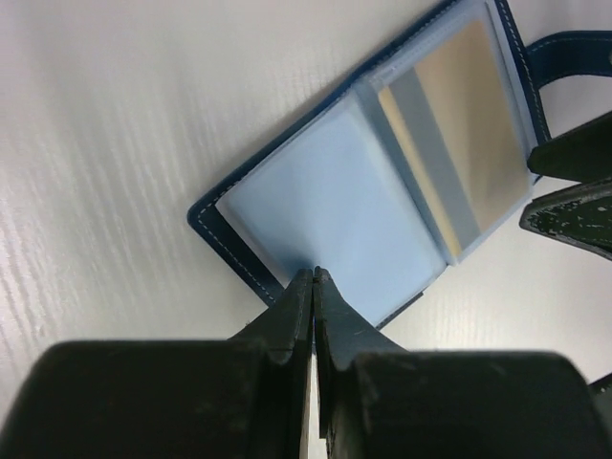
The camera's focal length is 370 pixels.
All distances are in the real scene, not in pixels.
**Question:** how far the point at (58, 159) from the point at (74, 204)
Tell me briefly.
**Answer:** About 1.5 cm.

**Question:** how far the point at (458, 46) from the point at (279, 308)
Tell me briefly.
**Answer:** About 12.2 cm.

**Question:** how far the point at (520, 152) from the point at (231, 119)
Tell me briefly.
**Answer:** About 13.4 cm.

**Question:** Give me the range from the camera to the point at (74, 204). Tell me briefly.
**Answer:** The camera is 12.1 cm from the point at (74, 204).

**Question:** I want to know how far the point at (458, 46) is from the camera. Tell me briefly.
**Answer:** Close to 14.5 cm.

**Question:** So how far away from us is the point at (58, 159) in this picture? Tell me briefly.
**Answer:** Roughly 11.6 cm.

